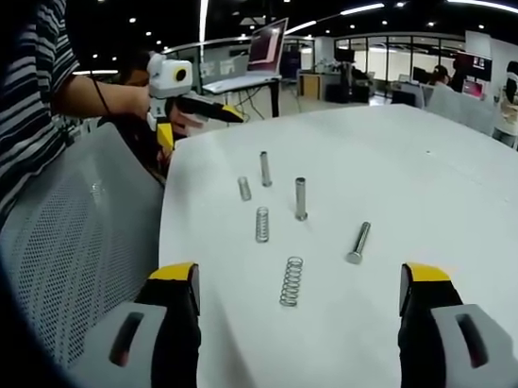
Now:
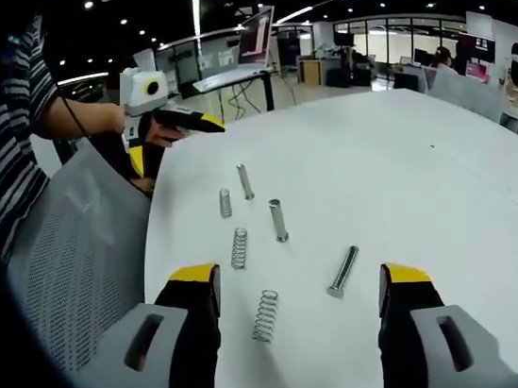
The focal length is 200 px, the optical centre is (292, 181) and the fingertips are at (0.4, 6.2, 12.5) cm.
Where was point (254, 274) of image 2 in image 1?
[276, 246]
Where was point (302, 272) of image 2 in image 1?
[322, 243]
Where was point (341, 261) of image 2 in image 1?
[355, 234]
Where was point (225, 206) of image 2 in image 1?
[245, 191]
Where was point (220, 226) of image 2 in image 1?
[240, 207]
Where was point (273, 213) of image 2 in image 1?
[297, 191]
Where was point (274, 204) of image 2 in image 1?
[300, 181]
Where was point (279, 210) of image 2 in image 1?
[303, 188]
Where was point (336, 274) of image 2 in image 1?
[353, 243]
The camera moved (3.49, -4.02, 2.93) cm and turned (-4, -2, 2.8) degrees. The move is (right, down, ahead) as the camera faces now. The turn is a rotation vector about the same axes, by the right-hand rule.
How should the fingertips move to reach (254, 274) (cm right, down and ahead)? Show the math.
Match in image 1: (276, 246)
Lens distortion: too large to triangulate
Estimated depth ≈ 19.5 cm
Right of the camera ≈ -4.1 cm
Down from the camera ≈ 10.0 cm
Offset = (right, down, depth) - fingertips = (-4.1, 10.0, 19.5) - (0.4, 6.2, 12.5) = (-4.5, 3.8, 7.0) cm
Would closing now pinch that exact spot? no
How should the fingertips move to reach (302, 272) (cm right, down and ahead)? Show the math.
Match in image 1: (322, 243)
Lens distortion: too large to triangulate
Estimated depth ≈ 19.2 cm
Right of the camera ≈ 1.0 cm
Down from the camera ≈ 9.4 cm
Offset = (right, down, depth) - fingertips = (1.0, 9.4, 19.2) - (0.4, 6.2, 12.5) = (0.6, 3.2, 6.7) cm
Would closing now pinch that exact spot? no
